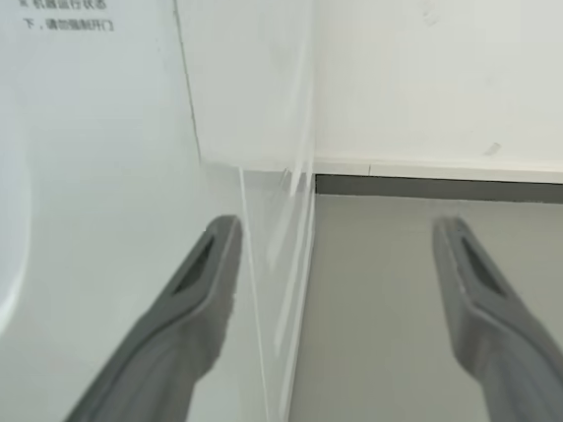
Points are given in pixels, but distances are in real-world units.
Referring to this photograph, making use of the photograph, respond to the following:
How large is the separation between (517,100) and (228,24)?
0.67 m

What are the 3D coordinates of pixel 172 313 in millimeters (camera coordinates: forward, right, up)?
(85, -18, -17)

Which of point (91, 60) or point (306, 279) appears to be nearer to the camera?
point (91, 60)

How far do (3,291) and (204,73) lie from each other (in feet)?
0.55

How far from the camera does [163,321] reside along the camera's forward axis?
0.275 ft

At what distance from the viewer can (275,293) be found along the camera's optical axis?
40.1 centimetres

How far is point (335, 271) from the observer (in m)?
0.75

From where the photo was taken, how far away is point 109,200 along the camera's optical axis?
207mm

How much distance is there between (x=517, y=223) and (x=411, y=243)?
0.20 metres

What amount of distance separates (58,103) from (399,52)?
0.65 m

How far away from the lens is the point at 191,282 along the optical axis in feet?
0.31

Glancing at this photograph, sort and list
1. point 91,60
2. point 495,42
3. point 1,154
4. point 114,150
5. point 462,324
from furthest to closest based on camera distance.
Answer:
point 495,42, point 1,154, point 114,150, point 91,60, point 462,324

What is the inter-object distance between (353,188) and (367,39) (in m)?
0.27

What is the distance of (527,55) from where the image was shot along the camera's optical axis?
27.64 inches

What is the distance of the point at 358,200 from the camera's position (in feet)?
2.94

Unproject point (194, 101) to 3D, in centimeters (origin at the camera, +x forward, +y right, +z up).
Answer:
(18.1, -3.2, 4.0)

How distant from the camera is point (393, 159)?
846 millimetres

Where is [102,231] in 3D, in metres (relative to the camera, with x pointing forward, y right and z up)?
(0.218, -0.077, -0.009)

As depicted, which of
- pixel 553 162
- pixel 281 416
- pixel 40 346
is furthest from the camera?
pixel 553 162

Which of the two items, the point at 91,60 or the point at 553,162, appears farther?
the point at 553,162

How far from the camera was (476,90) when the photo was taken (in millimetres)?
750

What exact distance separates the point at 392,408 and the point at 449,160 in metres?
0.45

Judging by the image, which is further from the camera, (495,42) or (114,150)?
(495,42)
